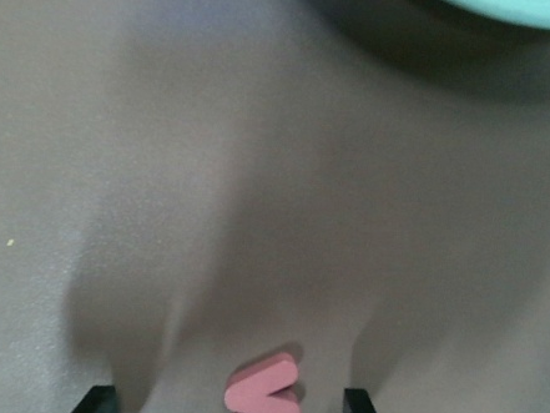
[request] Distance of the surface at (x=150, y=192) from the lens? Report lengths in mm.
[reply] around 151 millimetres
[request] How much distance separates the camera from the surface at (x=321, y=175)? Report lengths in mm.
[reply] around 155 millimetres
[request] Find the distance between the surface at (x=395, y=255) and the camera. Report lengths in mm.
[reply] around 159 millimetres
[request] Find the depth of the surface at (x=3, y=145). Report lengths in mm.
[reply] around 146 millimetres
[request] In this picture, how far from the camera is the surface at (x=129, y=51)? Report lengths in mm.
[reply] around 146 millimetres
[request] Camera distance of the surface at (x=271, y=354)? Report lengths in mm.
[reply] around 159 millimetres
[request] Tell me how far into the scene the surface at (x=230, y=38) sits, measured from the camera. Report lengths in mm.
[reply] around 148 millimetres
